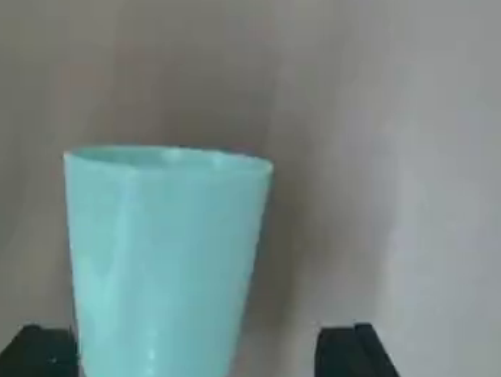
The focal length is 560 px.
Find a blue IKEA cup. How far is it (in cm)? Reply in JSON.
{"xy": [162, 218], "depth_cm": 17.5}
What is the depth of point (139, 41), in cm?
24.4
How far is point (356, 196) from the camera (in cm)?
23.2
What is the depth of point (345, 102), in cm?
23.4
